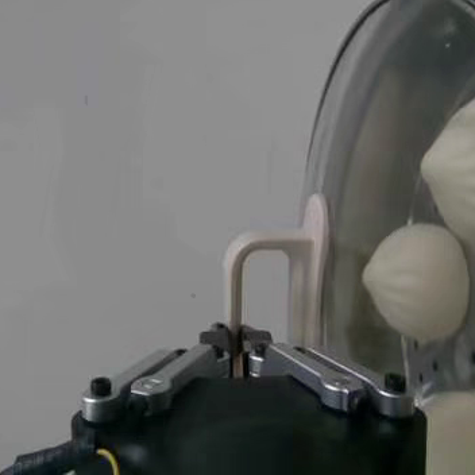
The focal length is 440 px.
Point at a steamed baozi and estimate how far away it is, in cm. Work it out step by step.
Location: (417, 281)
Edges: (390, 234), (454, 330)
Apparent span = sqrt((454 - 390)^2 + (330 - 234)^2) = 115 px
Actual span: about 7.1 cm
Distance = focal length * actual span / apparent span = 440 * 7.1 / 115 = 27.2 cm
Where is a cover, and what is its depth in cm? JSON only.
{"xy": [448, 194], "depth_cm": 22.5}
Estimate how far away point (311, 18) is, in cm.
50.4
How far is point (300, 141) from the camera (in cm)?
52.1
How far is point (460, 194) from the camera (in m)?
0.213
